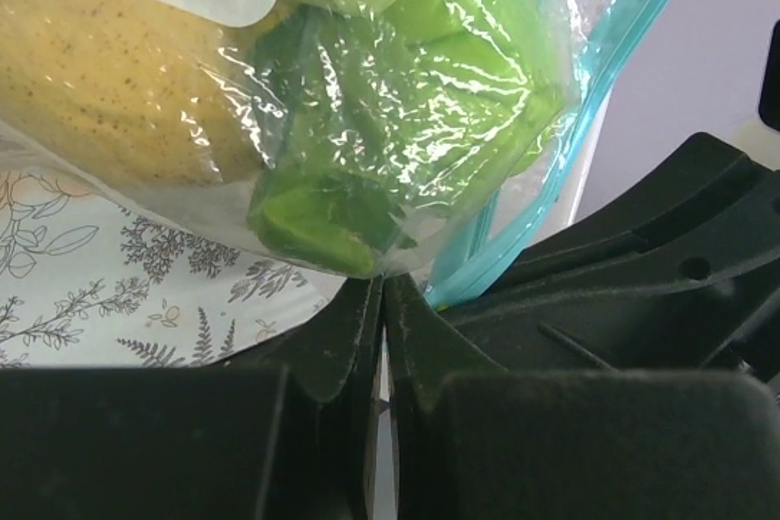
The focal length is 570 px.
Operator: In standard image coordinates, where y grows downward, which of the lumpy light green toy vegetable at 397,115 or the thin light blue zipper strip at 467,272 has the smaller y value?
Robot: The lumpy light green toy vegetable
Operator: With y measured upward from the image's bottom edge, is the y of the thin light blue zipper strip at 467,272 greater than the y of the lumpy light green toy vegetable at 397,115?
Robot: No
